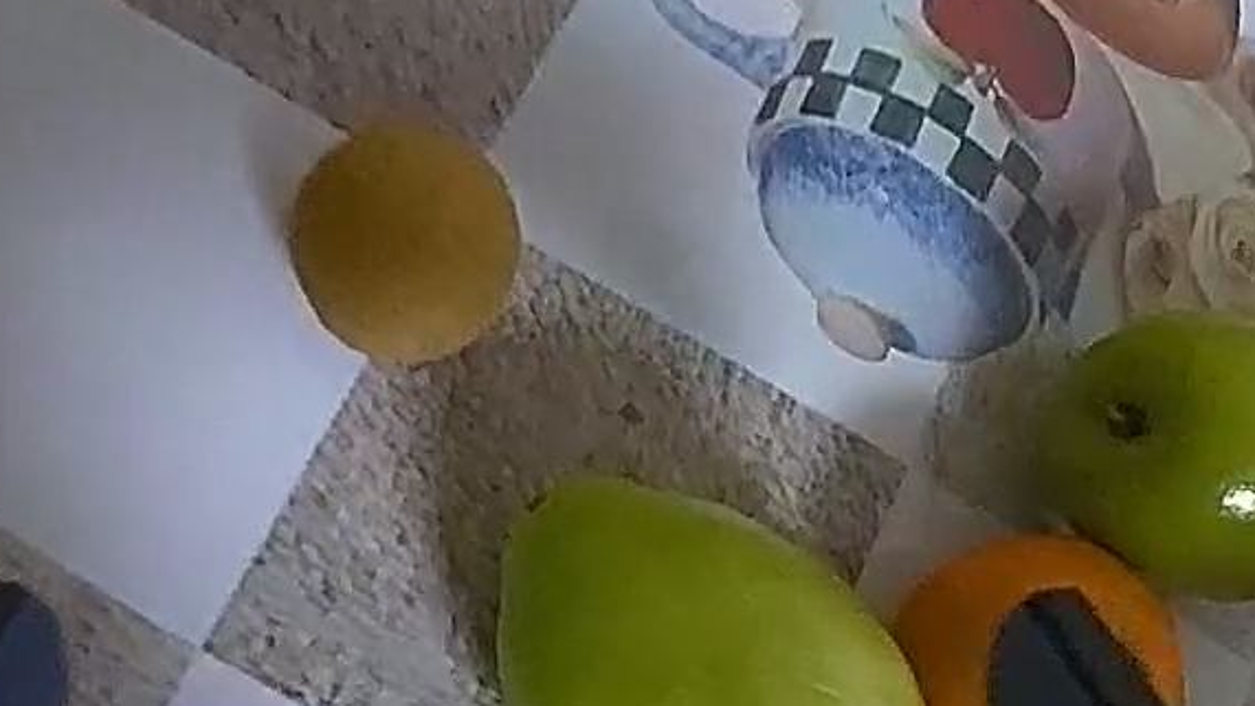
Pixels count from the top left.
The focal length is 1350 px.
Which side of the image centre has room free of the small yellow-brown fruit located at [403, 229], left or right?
right
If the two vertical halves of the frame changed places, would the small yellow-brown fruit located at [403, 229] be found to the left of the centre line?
no
